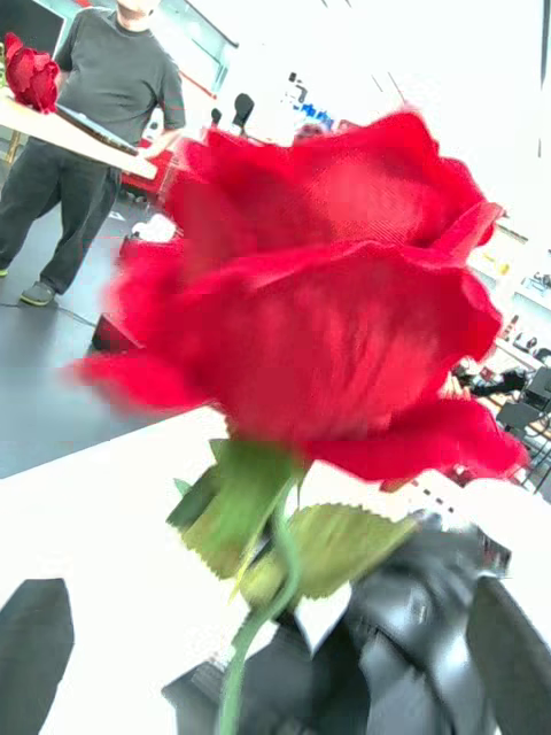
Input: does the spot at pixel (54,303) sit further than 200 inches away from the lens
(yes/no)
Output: no
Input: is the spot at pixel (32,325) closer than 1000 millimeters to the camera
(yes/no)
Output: no
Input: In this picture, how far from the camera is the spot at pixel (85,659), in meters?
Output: The spot at pixel (85,659) sits about 0.369 meters away.
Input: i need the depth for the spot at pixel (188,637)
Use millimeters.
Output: Roughly 428 millimeters.
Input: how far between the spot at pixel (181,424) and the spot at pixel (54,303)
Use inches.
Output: Straight line: 89.3 inches.
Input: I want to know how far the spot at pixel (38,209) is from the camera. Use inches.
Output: The spot at pixel (38,209) sits about 88.7 inches away.
